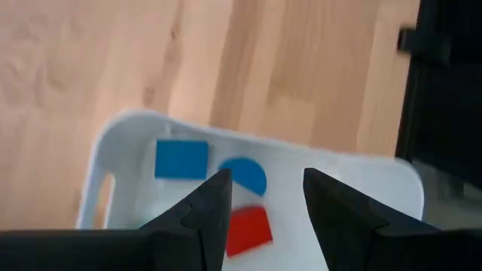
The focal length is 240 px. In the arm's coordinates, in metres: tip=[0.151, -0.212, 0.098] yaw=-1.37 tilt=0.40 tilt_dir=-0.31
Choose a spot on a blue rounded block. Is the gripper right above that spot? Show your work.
Blue rounded block: pixel (247, 173)
Going straight down, the gripper lands at: (229, 159)
Error right in the picture ≈ 0.016 m
Error up in the picture ≈ -0.012 m
Picture right, in the arm's axes = (cos(yaw), sin(yaw)) = (cos(-1.37), sin(-1.37)) = (0.199, -0.980)
Picture up, in the arm's axes = (-sin(yaw), cos(yaw)) = (0.980, 0.199)
Move = error right · picture right + error up · picture up = 0.016 · (0.199, -0.980) + (-0.012) · (0.980, 0.199) = (-0.009, -0.018) m
New position = tip + move = (0.151, -0.212) + (-0.009, -0.018) = (0.142, -0.230) m
Distance to move = √((-0.009)² + (-0.018)²) = 0.02012 m
Lined up (within 0.02 m)? 0.02012 ≥ 0.02, so no
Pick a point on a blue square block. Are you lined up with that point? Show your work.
Blue square block: pixel (181, 159)
Going straight down, the gripper lands at: (229, 159)
Error right in the picture ≈ -0.040 m
Error up in the picture ≈ 0.002 m
Picture right, in the arm's axes = (cos(yaw), sin(yaw)) = (cos(-1.37), sin(-1.37)) = (0.199, -0.980)
Picture up, in the arm's axes = (-sin(yaw), cos(yaw)) = (0.980, 0.199)
Move = error right · picture right + error up · picture up = -0.040 · (0.199, -0.980) + 0.002 · (0.980, 0.199) = (-0.006, 0.040) m
New position = tip + move = (0.151, -0.212) + (-0.006, 0.040) = (0.145, -0.172) m
Distance to move = √((-0.006)² + 0.040²) = 0.040 m
Lined up (within 0.02 m)? 0.040 ≥ 0.02, so no
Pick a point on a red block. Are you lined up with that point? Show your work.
Red block: pixel (248, 230)
Going straight down, the gripper lands at: (229, 159)
Error right in the picture ≈ 0.014 m
Error up in the picture ≈ -0.057 m
Picture right, in the arm's axes = (cos(yaw), sin(yaw)) = (cos(-1.37), sin(-1.37)) = (0.199, -0.980)
Picture up, in the arm's axes = (-sin(yaw), cos(yaw)) = (0.980, 0.199)
Move = error right · picture right + error up · picture up = 0.014 · (0.199, -0.980) + (-0.057) · (0.980, 0.199) = (-0.053, -0.025) m
New position = tip + move = (0.151, -0.212) + (-0.053, -0.025) = (0.098, -0.237) m
Distance to move = √((-0.053)² + (-0.025)²) = 0.059 m
Lined up (within 0.02 m)? 0.059 ≥ 0.02, so no
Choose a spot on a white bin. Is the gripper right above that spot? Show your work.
White bin: pixel (135, 129)
Going straight down, the gripper lands at: (229, 159)
Error right in the picture ≈ -0.066 m
Error up in the picture ≈ 0.025 m
Picture right, in the arm's axes = (cos(yaw), sin(yaw)) = (cos(-1.37), sin(-1.37)) = (0.199, -0.980)
Picture up, in the arm's axes = (-sin(yaw), cos(yaw)) = (0.980, 0.199)
Move = error right · picture right + error up · picture up = -0.066 · (0.199, -0.980) + 0.025 · (0.980, 0.199) = (0.011, 0.070) m
New position = tip + move = (0.151, -0.212) + (0.011, 0.070) = (0.162, -0.142) m
Distance to move = √(0.011² + 0.070²) = 0.071 m
Lined up (within 0.02 m)? 0.071 ≥ 0.02, so no
